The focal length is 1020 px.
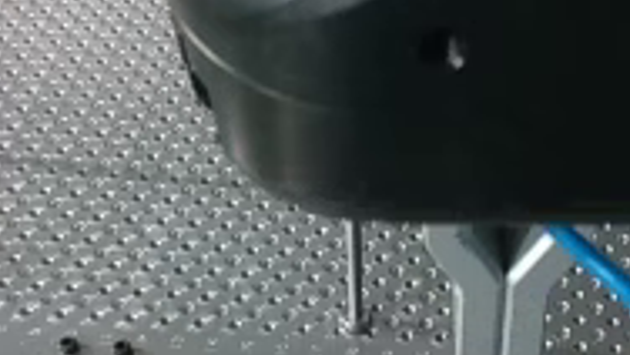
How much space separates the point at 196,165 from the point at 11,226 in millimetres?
121

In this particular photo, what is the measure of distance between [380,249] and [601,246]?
0.139 metres

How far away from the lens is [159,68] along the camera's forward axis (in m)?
0.772

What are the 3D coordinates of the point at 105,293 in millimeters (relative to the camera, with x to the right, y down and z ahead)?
(-123, 69, 612)

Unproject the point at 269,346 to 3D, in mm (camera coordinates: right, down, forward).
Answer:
(-26, 96, 575)

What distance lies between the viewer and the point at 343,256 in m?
0.626

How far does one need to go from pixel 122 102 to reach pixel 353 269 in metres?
0.252

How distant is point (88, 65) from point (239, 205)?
192mm

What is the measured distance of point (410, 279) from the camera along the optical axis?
23.92 inches

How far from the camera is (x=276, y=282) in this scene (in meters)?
0.611

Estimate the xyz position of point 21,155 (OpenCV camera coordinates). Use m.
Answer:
(-0.193, -0.013, 0.705)

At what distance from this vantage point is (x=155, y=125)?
0.724m

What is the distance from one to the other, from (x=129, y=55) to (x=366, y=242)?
26.2cm

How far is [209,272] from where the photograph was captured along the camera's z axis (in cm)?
62.0

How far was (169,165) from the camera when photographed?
69.4cm

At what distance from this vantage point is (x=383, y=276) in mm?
610

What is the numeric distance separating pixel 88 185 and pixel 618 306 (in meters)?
0.346

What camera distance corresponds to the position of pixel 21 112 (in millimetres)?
740
